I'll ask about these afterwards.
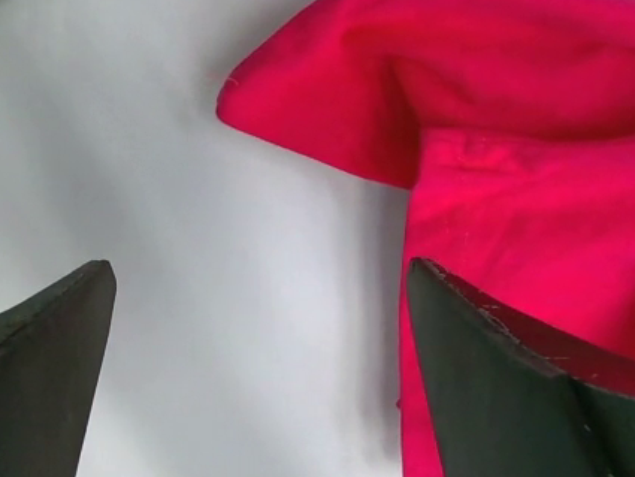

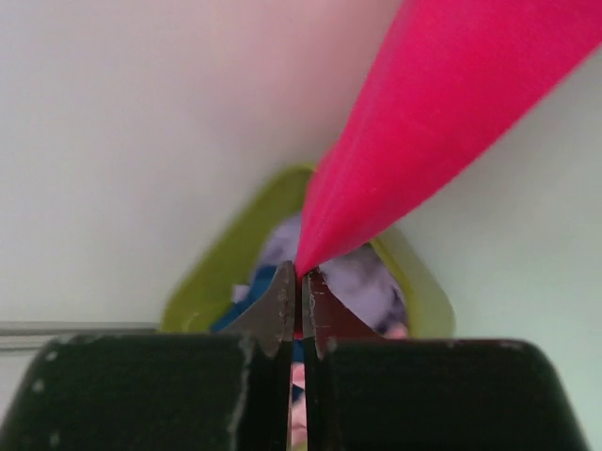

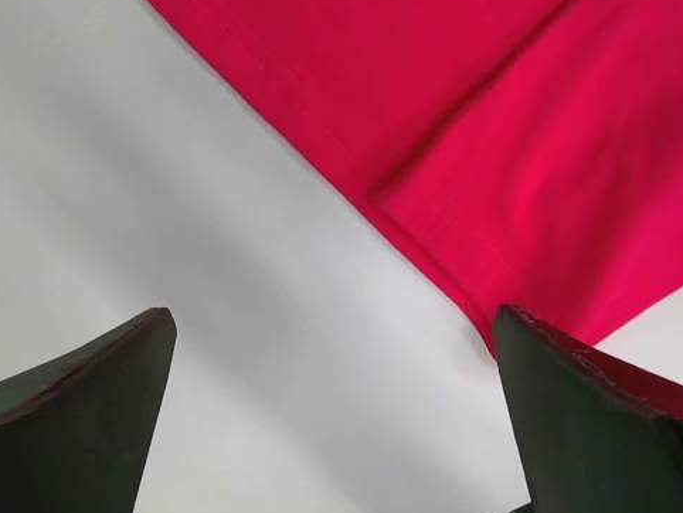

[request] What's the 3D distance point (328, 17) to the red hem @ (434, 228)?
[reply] 95mm.
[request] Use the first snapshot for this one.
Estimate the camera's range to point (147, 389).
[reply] 272mm.
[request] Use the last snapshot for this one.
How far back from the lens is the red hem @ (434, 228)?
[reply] 237mm.
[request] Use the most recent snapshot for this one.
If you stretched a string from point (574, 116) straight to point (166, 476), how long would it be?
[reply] 280mm.
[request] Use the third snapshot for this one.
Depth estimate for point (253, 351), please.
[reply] 273mm.
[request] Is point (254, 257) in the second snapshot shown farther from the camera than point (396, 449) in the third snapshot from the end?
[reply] Yes.
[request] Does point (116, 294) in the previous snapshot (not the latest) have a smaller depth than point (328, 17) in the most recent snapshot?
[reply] No.
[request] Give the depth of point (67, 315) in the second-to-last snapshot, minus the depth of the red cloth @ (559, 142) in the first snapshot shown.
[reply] 240mm.
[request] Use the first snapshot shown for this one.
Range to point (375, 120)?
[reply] 221mm.
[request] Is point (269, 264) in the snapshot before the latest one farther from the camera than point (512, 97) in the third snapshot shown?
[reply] Yes.
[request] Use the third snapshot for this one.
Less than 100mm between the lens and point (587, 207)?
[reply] No.
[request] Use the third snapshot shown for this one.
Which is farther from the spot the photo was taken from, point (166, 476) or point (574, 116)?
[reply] Point (166, 476).
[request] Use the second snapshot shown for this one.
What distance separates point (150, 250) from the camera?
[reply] 450mm.
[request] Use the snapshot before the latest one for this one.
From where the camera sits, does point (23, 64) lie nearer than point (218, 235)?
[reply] Yes.
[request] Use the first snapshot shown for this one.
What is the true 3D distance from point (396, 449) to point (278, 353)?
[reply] 73mm.
